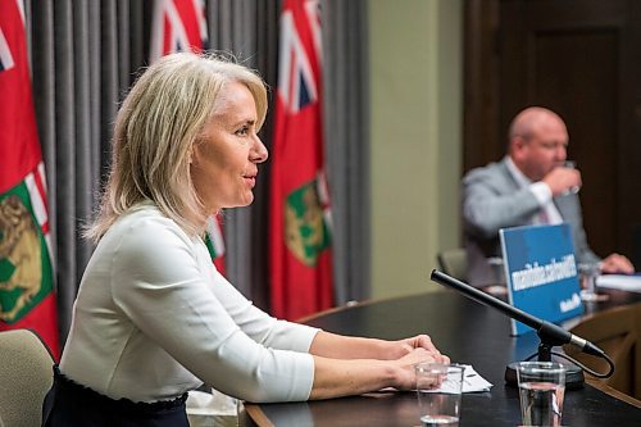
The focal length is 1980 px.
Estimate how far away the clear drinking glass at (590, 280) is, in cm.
670.4
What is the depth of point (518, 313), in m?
3.52
